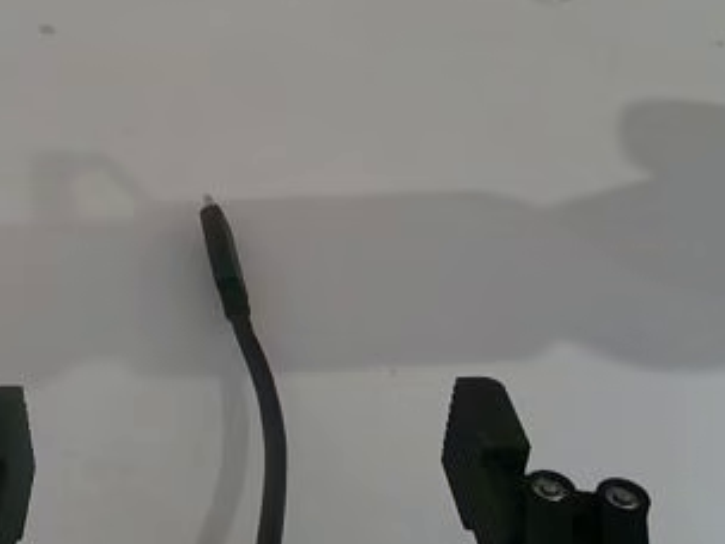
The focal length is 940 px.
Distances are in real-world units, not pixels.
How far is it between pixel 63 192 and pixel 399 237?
112 millimetres

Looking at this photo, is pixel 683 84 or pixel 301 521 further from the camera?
pixel 683 84

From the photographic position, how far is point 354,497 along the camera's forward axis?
0.772 feet

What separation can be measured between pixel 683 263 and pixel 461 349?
0.254 ft

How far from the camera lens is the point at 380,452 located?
24.5 centimetres

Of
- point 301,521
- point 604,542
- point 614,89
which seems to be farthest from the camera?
point 614,89

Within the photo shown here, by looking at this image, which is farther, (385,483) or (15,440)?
(385,483)

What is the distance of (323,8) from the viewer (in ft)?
1.269

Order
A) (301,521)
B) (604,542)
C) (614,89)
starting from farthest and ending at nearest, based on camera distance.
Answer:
(614,89), (301,521), (604,542)

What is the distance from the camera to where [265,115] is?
1.113ft

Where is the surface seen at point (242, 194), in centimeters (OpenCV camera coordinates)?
(-4.0, -2.5, 31.0)

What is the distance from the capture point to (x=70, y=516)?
230mm

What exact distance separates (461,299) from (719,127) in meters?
0.124

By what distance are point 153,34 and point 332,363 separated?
173 millimetres

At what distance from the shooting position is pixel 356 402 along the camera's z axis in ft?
0.840

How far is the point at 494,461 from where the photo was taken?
6.32 inches

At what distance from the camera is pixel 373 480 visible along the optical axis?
0.239 metres

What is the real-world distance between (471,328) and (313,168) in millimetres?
82

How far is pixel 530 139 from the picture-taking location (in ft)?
1.112

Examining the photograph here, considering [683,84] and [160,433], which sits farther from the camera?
[683,84]

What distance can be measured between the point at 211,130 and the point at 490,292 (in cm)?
11.5

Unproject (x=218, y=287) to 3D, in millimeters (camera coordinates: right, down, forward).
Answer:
(-43, 5, 278)

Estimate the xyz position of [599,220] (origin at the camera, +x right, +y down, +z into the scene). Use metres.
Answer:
(0.073, -0.015, 0.312)
